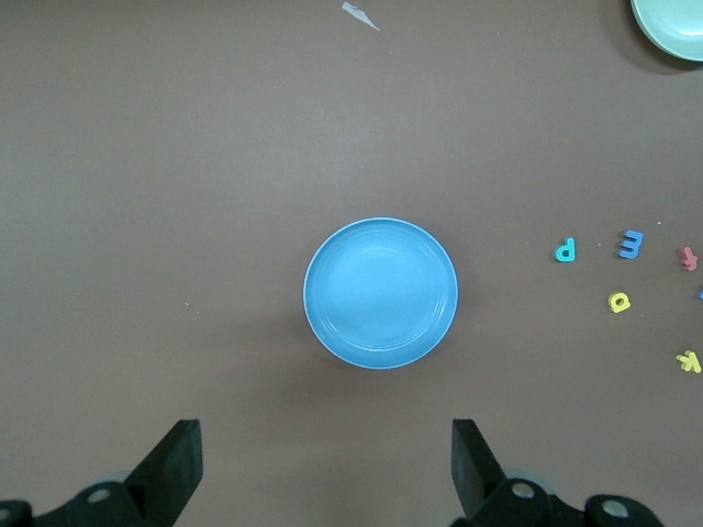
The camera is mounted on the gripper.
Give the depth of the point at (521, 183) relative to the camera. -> ~55.6 centimetres
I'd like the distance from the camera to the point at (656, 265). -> ~57.4 centimetres
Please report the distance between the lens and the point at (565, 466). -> ~60.8 centimetres
